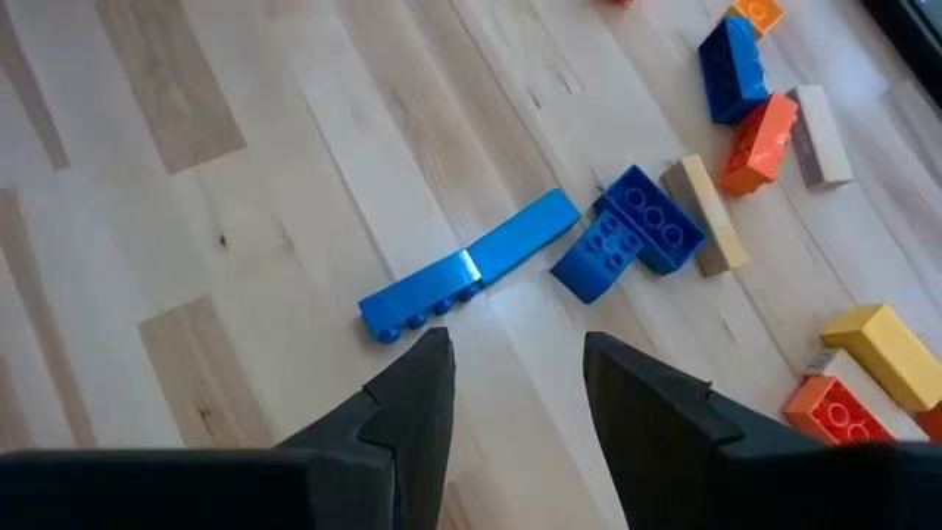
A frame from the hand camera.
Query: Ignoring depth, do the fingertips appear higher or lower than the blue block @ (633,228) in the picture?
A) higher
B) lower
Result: B)
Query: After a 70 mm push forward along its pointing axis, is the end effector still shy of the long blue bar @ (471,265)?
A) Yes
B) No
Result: A)
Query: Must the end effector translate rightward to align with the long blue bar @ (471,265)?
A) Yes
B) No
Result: B)
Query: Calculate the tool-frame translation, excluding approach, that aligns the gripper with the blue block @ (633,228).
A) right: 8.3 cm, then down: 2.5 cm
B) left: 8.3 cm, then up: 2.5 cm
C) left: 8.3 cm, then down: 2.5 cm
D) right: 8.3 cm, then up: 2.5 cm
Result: A)
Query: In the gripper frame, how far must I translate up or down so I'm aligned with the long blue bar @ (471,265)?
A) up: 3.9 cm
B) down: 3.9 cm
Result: B)
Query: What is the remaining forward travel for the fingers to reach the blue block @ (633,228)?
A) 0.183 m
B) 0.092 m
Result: A)
